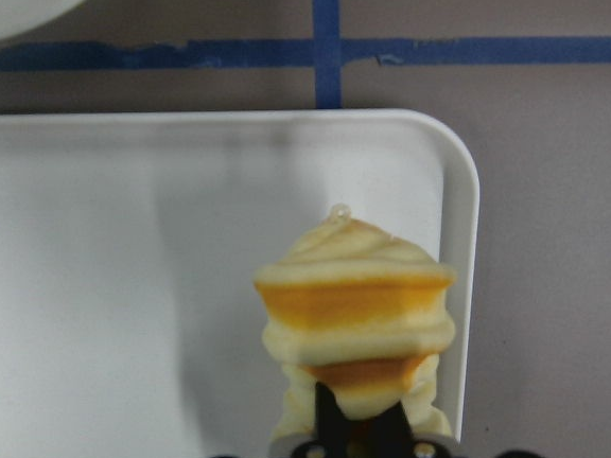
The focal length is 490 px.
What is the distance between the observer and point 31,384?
21.8 centimetres

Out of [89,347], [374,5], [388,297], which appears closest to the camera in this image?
[388,297]

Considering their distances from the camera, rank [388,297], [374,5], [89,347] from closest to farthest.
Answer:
[388,297] < [374,5] < [89,347]

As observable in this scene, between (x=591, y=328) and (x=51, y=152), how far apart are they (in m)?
0.238

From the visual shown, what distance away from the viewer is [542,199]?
199 millimetres

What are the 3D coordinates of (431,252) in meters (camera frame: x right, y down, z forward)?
(0.052, 0.010, 0.202)

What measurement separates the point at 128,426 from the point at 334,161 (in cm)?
15.1

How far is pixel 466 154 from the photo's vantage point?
18.1 cm

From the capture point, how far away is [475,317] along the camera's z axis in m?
0.213

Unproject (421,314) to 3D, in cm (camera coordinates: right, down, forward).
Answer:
(3.1, 2.3, 13.1)

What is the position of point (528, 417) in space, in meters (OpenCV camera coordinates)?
(0.105, 0.089, 0.227)

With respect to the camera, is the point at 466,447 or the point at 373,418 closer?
the point at 373,418

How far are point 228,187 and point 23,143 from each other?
0.078m

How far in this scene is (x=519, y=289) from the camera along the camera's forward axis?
209mm

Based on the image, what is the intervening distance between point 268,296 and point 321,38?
10.2cm

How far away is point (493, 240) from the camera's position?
203 mm

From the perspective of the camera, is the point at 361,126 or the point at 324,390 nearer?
the point at 324,390

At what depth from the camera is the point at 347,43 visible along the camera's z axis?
18.2 centimetres

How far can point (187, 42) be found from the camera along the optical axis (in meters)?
0.182

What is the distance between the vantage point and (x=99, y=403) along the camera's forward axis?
0.221 m

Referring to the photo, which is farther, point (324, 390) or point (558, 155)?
point (558, 155)

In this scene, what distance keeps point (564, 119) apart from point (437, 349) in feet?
0.383

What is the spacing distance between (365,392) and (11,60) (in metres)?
0.171
